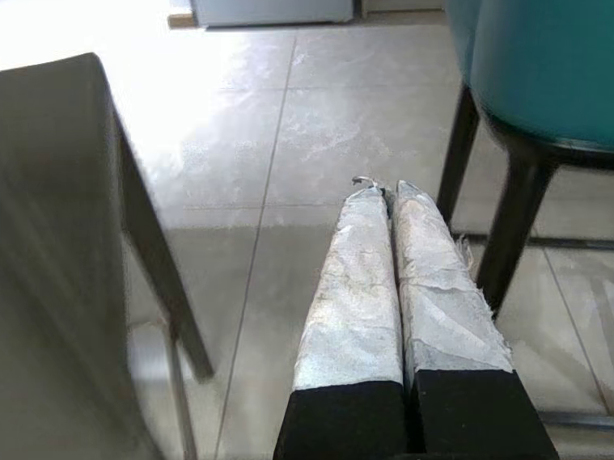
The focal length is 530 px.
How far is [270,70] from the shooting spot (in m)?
1.748

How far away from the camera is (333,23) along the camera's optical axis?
6.573 feet

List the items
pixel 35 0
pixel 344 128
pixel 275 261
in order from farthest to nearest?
1. pixel 35 0
2. pixel 344 128
3. pixel 275 261

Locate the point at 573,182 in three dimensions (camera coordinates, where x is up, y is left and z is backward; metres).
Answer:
(0.113, -0.629, -1.205)

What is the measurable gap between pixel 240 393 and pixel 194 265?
0.325 metres

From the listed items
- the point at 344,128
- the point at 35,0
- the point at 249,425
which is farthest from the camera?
the point at 35,0

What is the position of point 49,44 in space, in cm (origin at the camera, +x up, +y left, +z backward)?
(71.4, 98.3, -207.6)

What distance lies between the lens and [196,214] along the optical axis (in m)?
1.220

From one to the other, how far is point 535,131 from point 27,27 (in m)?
2.392

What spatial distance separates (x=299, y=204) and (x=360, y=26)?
1.053 metres

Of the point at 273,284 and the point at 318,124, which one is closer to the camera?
the point at 273,284

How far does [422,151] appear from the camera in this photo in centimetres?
133.9

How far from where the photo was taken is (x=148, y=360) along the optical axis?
0.932 m

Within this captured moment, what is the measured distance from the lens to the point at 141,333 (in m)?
0.979

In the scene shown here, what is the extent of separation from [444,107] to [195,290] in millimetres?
890

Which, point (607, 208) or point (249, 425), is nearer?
point (249, 425)

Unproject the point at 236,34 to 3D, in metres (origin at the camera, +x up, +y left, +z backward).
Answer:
(0.737, 0.262, -2.005)

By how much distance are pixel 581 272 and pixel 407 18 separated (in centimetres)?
134.7

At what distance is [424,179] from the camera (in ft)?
4.121

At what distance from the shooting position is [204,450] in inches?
31.46

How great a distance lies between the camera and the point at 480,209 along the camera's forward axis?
115.9 centimetres

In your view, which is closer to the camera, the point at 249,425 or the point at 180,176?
the point at 249,425

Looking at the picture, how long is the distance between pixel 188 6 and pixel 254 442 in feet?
5.829
